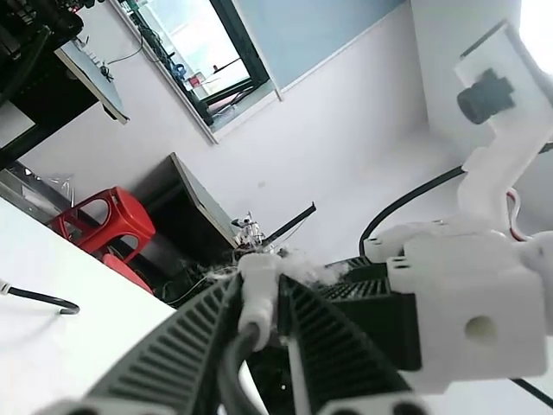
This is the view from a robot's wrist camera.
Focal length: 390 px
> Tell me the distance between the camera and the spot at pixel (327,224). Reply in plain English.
I'd say 9.6 feet.
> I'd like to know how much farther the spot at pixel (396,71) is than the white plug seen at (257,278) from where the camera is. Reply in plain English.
8.2 feet more distance.
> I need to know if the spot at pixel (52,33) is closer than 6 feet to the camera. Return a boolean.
True
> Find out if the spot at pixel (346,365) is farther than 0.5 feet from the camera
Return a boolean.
False
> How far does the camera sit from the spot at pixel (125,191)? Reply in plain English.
6.7 feet.
